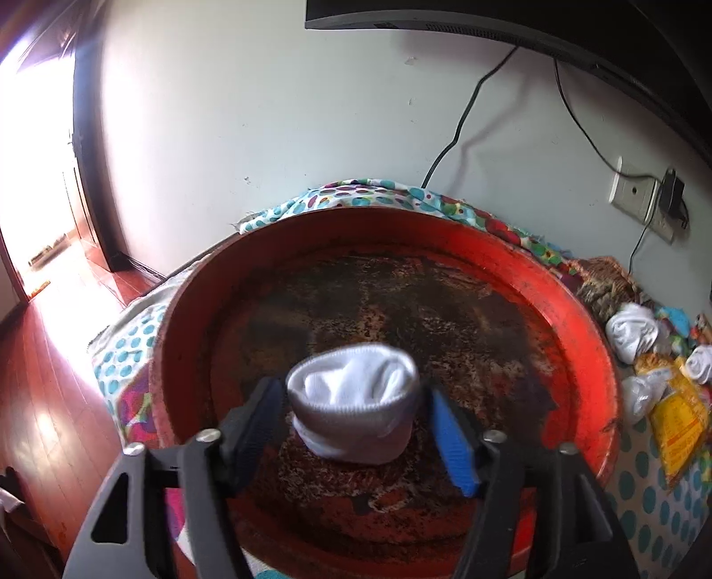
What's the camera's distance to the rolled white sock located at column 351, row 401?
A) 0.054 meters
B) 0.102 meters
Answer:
B) 0.102 meters
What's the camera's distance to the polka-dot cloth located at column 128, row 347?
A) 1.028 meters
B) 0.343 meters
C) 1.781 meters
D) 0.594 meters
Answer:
B) 0.343 meters
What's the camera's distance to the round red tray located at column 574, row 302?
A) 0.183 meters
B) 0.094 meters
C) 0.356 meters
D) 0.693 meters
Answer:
A) 0.183 meters
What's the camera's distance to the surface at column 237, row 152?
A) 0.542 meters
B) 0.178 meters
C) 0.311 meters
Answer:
A) 0.542 meters
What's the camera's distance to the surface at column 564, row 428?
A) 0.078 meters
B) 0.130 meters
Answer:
B) 0.130 meters
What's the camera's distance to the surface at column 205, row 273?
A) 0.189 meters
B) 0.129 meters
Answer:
A) 0.189 meters
